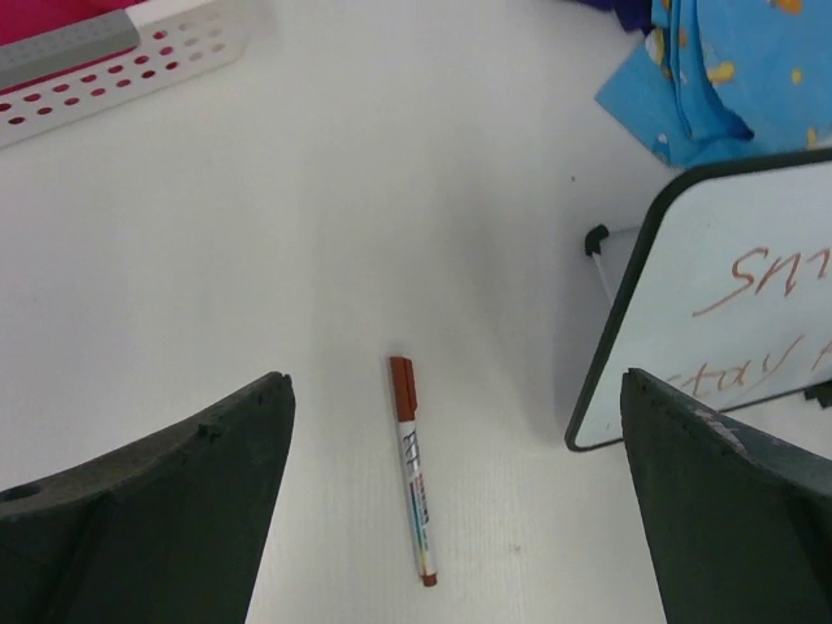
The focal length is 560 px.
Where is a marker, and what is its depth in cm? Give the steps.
Pixel: (402, 364)
Endpoints: (400, 357), (426, 585)
Size in pixels = √((426 - 400)² + (585 - 357)²) = 229 px
Physical size ≈ 13.9 cm
Distance = focal length × physical size / size in pixels = 560 × 13.9 / 229 = 34.0 cm
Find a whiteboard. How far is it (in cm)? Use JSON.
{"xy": [815, 254], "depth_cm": 27.4}
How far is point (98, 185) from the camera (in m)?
0.334
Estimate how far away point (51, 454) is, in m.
0.306
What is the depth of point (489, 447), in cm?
36.6
